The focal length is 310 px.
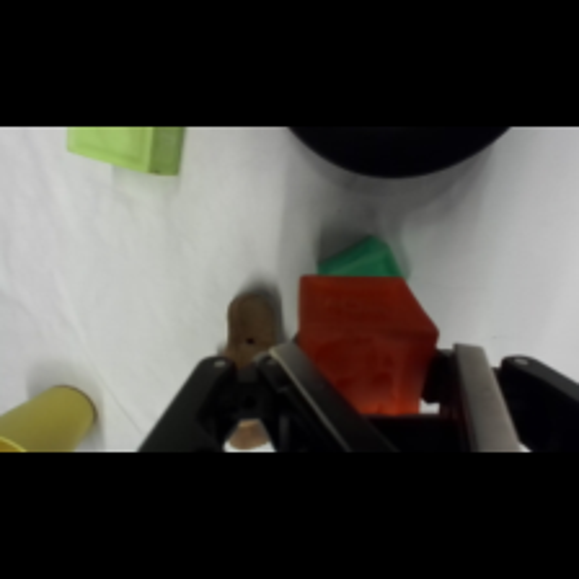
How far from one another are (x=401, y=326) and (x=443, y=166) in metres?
0.117

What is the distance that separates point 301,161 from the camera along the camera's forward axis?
0.807 ft

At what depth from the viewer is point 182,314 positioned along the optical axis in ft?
0.944

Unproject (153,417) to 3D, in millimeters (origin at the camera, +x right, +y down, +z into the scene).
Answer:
(-141, 128, 322)

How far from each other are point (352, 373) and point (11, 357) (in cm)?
35.6

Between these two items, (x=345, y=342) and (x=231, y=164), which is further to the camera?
(x=231, y=164)

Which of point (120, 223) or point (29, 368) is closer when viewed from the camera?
point (120, 223)

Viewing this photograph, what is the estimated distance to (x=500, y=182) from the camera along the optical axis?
0.243 meters

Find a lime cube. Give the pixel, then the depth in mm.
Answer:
(130, 146), 203 mm

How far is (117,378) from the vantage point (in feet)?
1.020

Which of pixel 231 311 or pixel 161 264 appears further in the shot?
pixel 161 264

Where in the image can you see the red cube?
(365, 342)

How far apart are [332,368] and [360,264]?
0.107 m

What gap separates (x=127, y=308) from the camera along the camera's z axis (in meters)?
0.289

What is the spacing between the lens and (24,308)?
0.966ft

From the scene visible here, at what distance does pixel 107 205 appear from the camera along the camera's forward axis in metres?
0.264

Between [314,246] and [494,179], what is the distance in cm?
14.9

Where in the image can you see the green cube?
[363, 257]

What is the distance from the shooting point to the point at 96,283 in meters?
0.283

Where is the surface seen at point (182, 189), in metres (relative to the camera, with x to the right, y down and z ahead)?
(-0.089, -0.085, 0.257)
